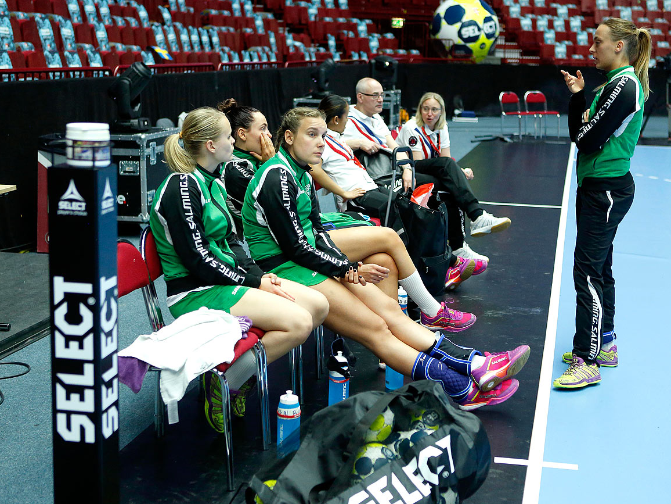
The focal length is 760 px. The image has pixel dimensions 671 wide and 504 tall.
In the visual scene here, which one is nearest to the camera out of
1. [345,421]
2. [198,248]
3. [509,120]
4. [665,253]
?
[345,421]

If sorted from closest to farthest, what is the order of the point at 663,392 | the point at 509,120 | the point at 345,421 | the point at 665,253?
1. the point at 345,421
2. the point at 663,392
3. the point at 665,253
4. the point at 509,120

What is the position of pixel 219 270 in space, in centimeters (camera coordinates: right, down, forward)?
(-47, 7, 309)

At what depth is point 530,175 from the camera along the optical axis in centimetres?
1006

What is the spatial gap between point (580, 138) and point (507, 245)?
113 inches

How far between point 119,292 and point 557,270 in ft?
12.3

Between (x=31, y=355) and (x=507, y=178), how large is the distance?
7.06m

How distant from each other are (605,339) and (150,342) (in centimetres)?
236

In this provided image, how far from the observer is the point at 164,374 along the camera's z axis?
2655 millimetres

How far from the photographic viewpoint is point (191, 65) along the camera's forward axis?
949 cm

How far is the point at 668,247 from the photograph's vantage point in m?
6.33

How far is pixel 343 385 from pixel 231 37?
11.3 meters

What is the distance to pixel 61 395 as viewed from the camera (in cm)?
193

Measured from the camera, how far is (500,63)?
19008 mm

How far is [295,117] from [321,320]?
3.05ft

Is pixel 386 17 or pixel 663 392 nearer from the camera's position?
pixel 663 392

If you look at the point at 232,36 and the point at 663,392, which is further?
the point at 232,36

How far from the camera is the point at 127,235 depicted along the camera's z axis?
6516mm

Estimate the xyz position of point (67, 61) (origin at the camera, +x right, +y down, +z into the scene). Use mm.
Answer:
(-2950, -2087, 8540)

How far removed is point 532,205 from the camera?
8034 mm

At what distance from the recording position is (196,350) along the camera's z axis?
106 inches

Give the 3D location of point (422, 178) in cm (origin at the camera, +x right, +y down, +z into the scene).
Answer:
(59, -49, 516)

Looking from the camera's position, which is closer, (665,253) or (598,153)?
(598,153)
